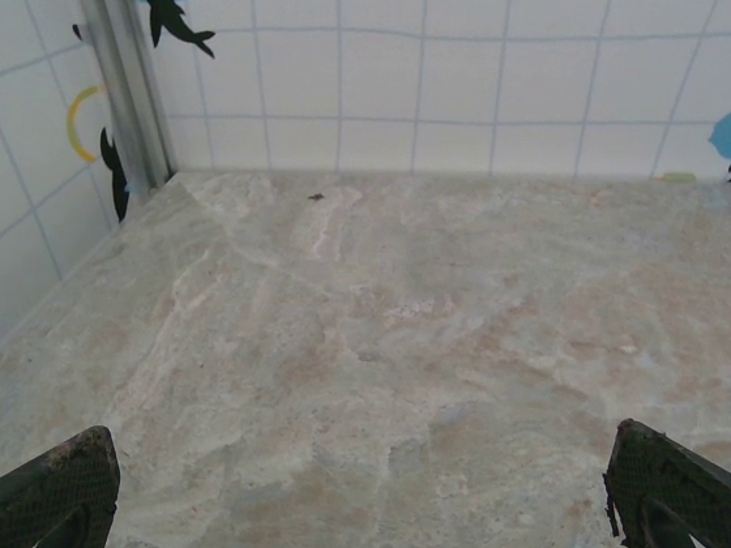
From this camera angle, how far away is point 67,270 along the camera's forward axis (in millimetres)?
427

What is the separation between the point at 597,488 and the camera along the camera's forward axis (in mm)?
213

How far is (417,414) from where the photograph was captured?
0.246 metres

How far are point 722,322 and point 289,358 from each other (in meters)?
0.246

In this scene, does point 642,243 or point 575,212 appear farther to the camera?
point 575,212

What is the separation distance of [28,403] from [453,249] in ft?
0.894

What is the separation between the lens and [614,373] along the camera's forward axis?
264 millimetres

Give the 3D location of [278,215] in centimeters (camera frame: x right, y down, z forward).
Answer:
(-7.0, -4.7, 41.1)

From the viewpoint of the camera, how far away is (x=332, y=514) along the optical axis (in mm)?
206

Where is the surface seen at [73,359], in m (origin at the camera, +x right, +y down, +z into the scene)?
(-0.165, 0.048, 0.283)

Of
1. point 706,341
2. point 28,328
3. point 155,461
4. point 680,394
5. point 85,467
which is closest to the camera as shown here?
point 85,467

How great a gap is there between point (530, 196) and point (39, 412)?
372mm

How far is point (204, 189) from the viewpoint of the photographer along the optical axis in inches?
17.97

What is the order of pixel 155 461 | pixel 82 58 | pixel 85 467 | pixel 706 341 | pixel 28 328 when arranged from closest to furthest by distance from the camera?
pixel 85 467 < pixel 155 461 < pixel 706 341 < pixel 28 328 < pixel 82 58

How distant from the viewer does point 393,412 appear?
0.812ft

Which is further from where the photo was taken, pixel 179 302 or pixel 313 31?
pixel 313 31

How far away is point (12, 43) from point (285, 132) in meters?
0.227

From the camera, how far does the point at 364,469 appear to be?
0.732ft

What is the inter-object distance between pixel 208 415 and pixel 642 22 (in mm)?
438

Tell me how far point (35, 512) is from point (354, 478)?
164mm

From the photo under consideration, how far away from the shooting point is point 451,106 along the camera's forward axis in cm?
47.0

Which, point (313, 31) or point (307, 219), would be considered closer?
point (307, 219)

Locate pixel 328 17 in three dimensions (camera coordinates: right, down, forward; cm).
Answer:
(-3.2, -22.0, 43.8)
